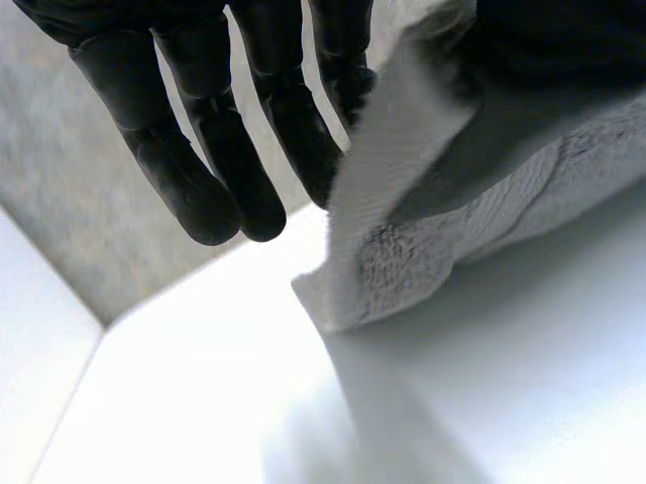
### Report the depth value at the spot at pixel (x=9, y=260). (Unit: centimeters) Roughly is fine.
~55 centimeters

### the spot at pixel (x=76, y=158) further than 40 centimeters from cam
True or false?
true

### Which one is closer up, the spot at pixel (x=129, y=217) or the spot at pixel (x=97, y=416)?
the spot at pixel (x=97, y=416)

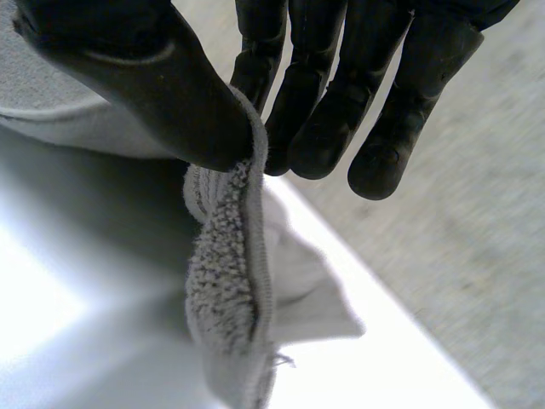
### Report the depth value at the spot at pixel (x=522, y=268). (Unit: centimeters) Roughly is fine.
~53 centimeters

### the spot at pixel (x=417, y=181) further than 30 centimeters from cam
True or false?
true

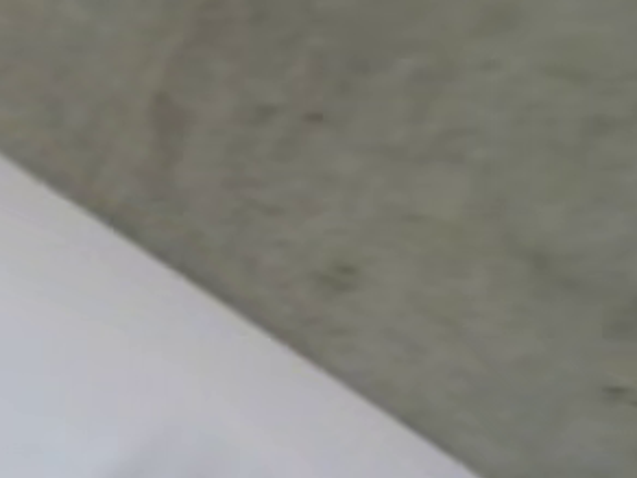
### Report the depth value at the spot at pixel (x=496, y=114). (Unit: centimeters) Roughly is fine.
~63 centimeters

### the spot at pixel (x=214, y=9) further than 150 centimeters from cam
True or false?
false

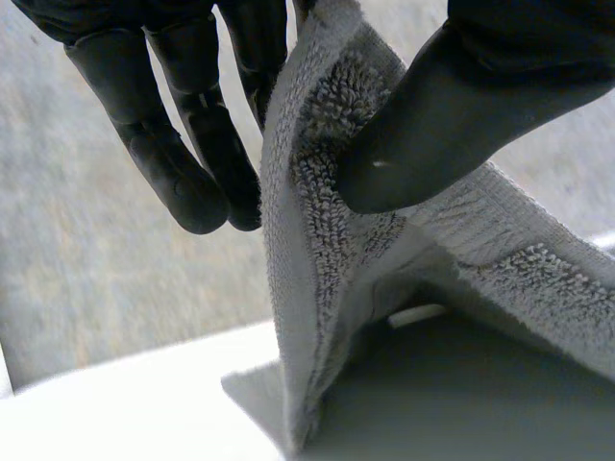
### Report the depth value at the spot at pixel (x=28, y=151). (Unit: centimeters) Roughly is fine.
~51 centimeters

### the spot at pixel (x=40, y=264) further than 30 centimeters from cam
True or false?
true

